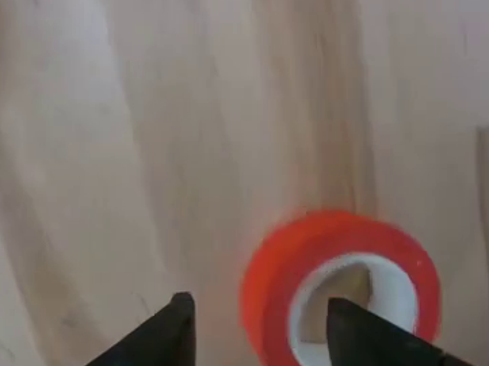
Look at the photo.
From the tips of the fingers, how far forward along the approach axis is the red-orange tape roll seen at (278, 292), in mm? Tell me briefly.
12 mm in the pointing direction.
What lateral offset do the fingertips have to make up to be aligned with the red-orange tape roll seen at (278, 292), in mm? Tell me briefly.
That's 5 mm right.
